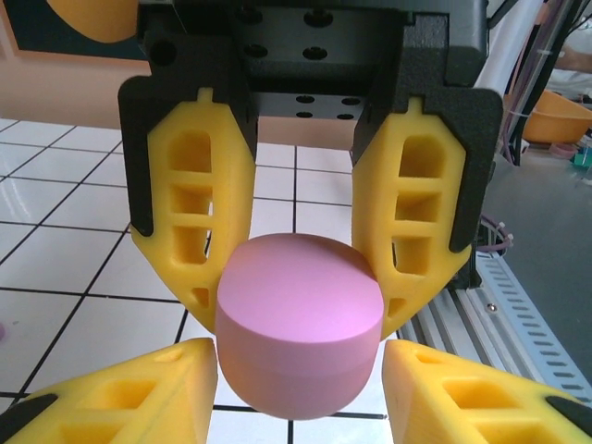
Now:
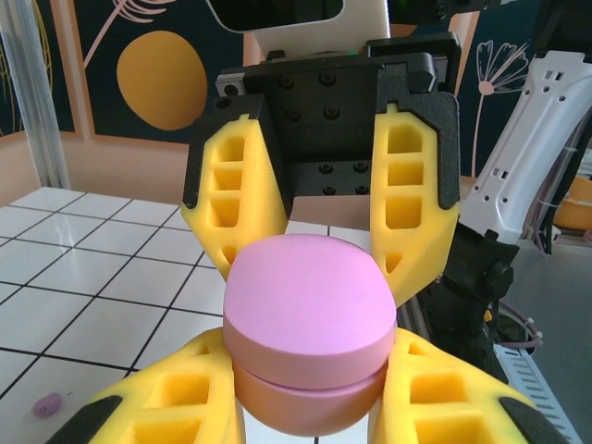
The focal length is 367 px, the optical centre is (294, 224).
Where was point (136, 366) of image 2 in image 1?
[91, 291]
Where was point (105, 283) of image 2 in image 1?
[50, 210]
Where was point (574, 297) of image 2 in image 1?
[542, 203]
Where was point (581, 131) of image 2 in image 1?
[556, 32]
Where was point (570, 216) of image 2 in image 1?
[538, 130]
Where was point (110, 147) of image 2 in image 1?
[41, 66]
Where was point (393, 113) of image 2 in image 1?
moved
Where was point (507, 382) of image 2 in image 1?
[480, 281]
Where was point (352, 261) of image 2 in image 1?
moved
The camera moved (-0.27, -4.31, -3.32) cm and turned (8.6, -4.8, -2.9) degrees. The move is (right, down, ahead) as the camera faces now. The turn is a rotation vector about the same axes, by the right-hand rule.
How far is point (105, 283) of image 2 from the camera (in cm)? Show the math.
Same point in image 1: (50, 210)
Lens distortion: small
Corrected for the turn = (50, 210) rotated by (-8.6, 4.8, 2.9) degrees = (91, 254)
Shift in y = 254 − 283 = -29 px
Pixels from centre = 254 − 224 = 30 px
Depth = (focal length × move down − pixels from centre × move ahead) / shift = (367 × (-4.31) − 30 × (-3.32)) / (-29) = (-1581.77 − (-99.6)) / (-29) = -1482.17 / (-29) = 51.1 cm
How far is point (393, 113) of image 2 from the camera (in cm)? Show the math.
Same point in image 1: it moved, so can't triangulate
Estimated depth ≈ 11.9 cm
